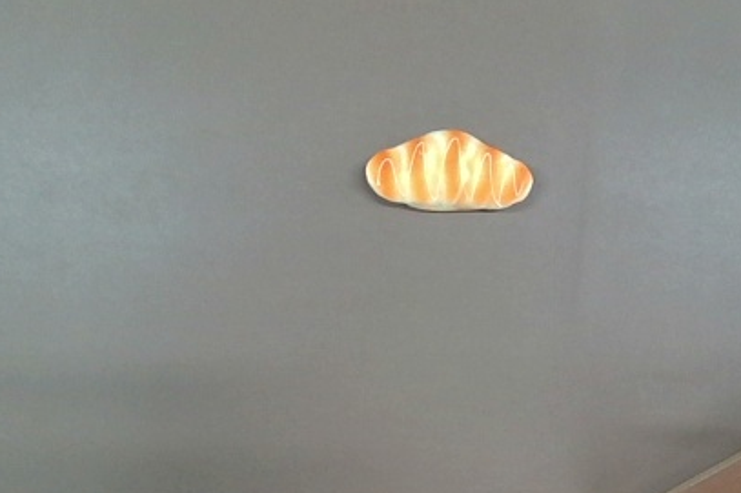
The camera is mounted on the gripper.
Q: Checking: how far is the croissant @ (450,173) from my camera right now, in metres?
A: 0.563
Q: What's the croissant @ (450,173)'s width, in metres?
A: 0.065
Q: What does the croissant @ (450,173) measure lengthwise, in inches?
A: 5.3
